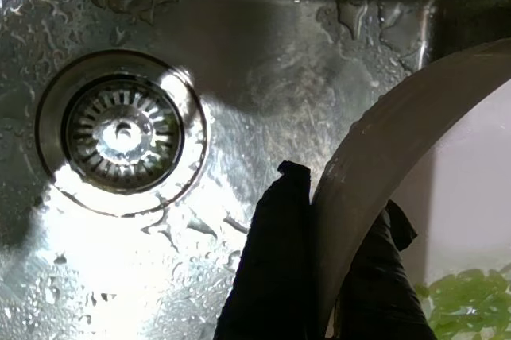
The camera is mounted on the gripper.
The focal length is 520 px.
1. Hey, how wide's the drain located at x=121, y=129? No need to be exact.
12 centimeters
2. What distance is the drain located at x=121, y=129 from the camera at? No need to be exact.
38 centimeters
